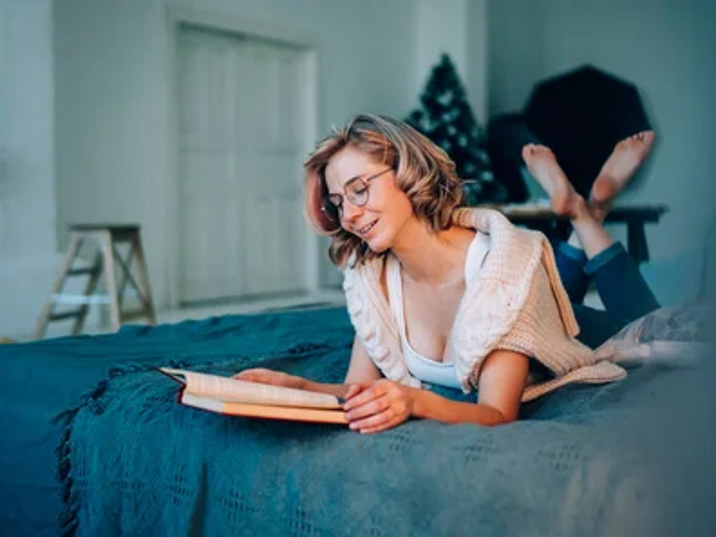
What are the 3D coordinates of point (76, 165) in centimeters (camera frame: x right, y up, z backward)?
(-167, 61, -514)

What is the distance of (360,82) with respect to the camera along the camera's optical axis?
696 centimetres

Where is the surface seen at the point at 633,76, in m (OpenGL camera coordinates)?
(0.24, 0.17, -0.75)

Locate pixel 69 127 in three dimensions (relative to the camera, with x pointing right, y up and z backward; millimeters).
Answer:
(-1695, 829, -5069)

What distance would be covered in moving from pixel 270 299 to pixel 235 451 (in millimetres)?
5110

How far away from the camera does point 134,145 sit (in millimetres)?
5410

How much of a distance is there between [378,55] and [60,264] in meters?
3.41

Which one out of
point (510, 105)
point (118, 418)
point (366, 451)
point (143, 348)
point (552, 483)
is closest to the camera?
point (552, 483)

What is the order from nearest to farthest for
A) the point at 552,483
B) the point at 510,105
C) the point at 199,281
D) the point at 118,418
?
the point at 552,483 < the point at 118,418 < the point at 199,281 < the point at 510,105

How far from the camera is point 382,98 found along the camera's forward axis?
715 cm

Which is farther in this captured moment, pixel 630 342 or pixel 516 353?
pixel 630 342

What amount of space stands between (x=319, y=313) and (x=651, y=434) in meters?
2.13

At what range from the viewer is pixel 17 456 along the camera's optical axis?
4.79ft

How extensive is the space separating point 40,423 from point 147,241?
13.7ft

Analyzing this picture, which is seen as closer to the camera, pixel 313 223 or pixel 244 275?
pixel 313 223

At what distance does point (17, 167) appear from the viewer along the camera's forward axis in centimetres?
465

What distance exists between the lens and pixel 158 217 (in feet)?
18.3

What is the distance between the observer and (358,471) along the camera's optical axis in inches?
39.3

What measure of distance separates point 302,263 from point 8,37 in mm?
2838

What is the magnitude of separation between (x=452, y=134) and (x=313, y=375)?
205 inches

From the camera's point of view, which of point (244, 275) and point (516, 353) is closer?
point (516, 353)

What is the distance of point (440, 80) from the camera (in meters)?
6.84

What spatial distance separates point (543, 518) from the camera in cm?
84
